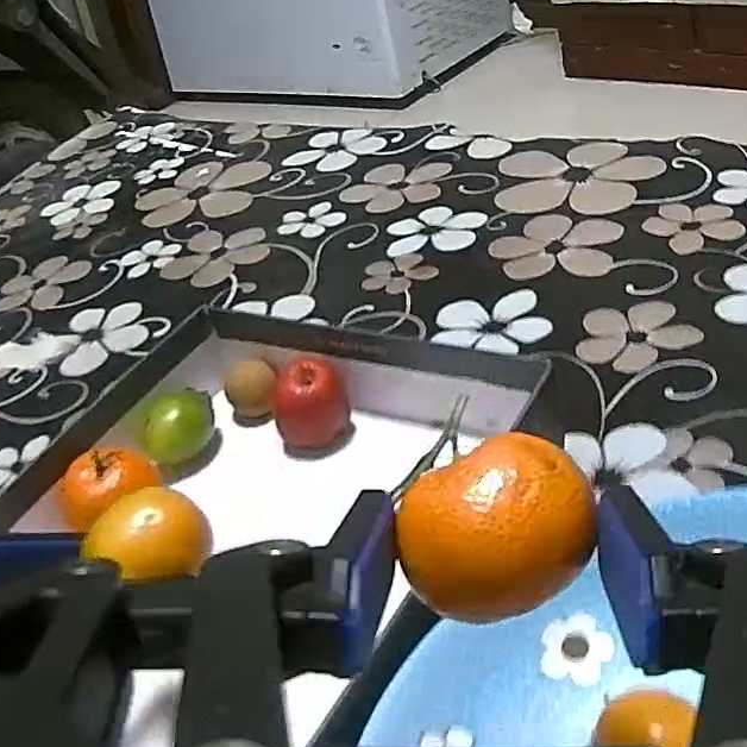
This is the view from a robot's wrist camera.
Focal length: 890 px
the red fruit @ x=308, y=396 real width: 3 cm
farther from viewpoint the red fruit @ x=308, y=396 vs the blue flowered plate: The red fruit
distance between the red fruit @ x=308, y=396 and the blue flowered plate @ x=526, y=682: 15 cm
